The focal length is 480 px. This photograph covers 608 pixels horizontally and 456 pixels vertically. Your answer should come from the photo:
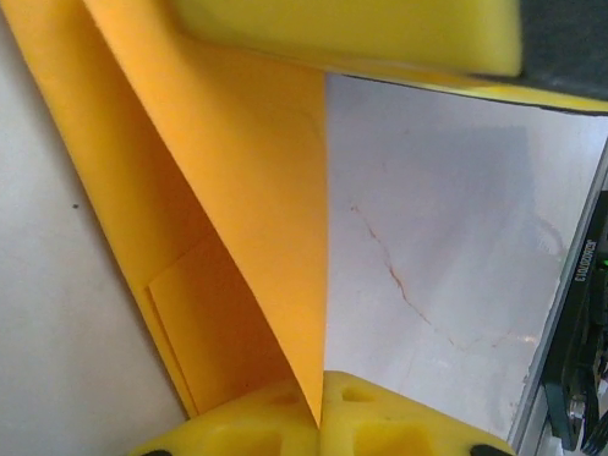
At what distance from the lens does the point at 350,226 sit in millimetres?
113

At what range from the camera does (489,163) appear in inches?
7.12

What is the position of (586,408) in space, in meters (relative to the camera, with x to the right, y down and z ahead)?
(0.163, 0.105, 0.275)

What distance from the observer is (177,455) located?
6.3 centimetres

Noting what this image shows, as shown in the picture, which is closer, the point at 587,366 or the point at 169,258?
the point at 169,258

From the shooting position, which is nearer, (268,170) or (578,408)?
(268,170)

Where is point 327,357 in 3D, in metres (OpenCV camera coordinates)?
(0.005, 0.029, 0.109)

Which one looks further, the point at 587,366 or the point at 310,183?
the point at 587,366

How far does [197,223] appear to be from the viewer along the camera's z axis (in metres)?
0.077

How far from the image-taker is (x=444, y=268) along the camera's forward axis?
15.4cm

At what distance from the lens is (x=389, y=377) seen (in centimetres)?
13.0

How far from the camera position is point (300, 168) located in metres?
0.082

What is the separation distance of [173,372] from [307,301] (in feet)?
0.080

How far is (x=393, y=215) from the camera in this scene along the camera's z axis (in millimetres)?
128

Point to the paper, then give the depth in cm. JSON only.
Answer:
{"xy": [239, 170], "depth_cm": 7.1}

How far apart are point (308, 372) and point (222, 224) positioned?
3.0 centimetres

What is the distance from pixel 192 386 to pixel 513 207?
0.169 metres

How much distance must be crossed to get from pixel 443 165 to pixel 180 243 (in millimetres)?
101
